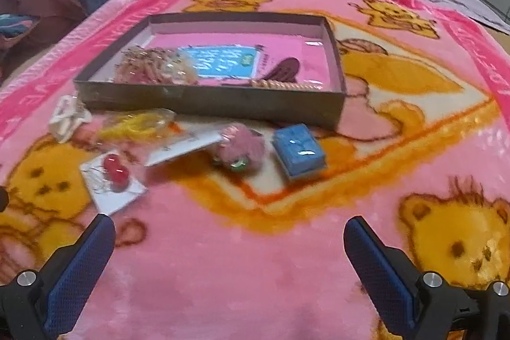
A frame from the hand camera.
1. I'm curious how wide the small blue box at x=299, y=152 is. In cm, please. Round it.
3 cm
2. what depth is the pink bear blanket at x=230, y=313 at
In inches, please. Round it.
6 in
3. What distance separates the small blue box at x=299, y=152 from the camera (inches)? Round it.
8 in
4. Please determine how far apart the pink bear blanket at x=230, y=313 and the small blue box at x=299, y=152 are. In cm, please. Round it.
13 cm
